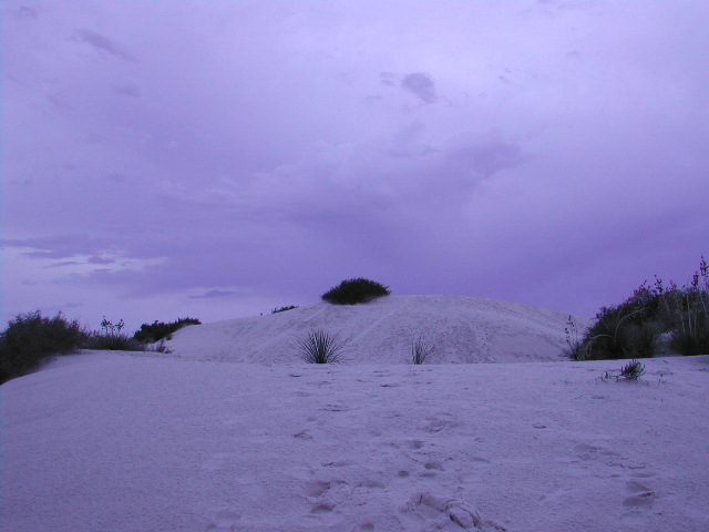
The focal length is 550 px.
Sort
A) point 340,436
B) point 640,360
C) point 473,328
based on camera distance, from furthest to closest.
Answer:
1. point 473,328
2. point 640,360
3. point 340,436

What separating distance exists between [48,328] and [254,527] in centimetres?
787

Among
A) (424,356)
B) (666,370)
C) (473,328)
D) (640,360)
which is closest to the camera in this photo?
(666,370)

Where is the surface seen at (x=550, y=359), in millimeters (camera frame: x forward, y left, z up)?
(11797, -4218, -2019)

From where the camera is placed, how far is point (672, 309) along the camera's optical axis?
10984 millimetres

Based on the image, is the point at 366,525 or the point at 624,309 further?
the point at 624,309

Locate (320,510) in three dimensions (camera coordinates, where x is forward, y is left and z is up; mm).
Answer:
(3000, 185, -1340)

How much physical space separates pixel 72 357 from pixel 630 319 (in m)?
10.7

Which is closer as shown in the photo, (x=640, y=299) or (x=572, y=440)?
(x=572, y=440)

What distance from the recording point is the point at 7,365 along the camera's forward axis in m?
8.71

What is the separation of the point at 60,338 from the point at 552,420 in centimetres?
825

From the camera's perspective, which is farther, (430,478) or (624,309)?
(624,309)

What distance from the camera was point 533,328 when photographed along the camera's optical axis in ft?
45.5

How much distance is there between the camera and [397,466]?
136 inches

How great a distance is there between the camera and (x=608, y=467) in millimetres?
3375

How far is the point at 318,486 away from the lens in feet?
10.6

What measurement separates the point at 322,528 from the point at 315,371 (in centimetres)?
370

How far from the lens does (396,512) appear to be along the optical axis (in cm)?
293

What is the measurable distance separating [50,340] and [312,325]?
24.1 ft

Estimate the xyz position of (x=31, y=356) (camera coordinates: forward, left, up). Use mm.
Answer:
(8844, 5222, -1460)

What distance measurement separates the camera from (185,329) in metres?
18.4

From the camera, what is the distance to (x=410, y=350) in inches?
488

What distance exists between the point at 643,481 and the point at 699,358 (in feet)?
14.6
